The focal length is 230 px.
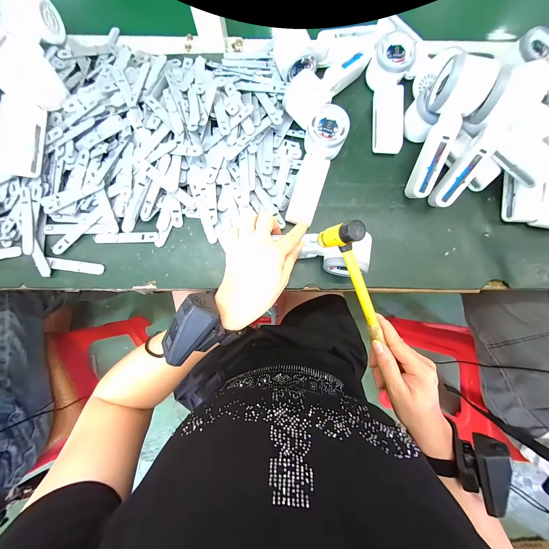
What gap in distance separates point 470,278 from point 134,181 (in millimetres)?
506

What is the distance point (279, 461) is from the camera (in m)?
0.178

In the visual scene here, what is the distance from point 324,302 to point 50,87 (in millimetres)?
664

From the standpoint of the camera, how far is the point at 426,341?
2.477 ft

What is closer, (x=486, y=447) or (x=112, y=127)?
(x=486, y=447)

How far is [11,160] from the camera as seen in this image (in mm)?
331

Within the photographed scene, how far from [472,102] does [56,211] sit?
1.916ft

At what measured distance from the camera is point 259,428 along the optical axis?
0.643 feet

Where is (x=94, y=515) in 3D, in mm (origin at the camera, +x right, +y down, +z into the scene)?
(-129, 173, 166)

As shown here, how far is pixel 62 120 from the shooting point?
34.9 cm

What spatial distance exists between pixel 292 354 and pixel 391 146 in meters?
0.390

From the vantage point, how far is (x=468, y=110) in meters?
0.303

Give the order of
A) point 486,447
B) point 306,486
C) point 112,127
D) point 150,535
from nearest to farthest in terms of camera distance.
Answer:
1. point 150,535
2. point 306,486
3. point 486,447
4. point 112,127

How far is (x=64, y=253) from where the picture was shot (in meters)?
0.339

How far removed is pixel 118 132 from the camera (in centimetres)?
33.6

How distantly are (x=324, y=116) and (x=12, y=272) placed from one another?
0.502 metres

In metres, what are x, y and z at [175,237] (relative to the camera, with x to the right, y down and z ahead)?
(-0.149, -0.056, 0.346)

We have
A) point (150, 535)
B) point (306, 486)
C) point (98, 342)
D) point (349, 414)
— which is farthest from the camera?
point (98, 342)

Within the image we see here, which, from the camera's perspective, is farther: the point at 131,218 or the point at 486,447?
the point at 131,218

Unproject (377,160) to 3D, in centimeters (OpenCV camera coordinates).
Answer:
(16.9, -18.7, 37.9)

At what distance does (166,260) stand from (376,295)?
0.969 meters

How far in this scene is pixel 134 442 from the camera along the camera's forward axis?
0.249m

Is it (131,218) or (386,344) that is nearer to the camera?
(386,344)
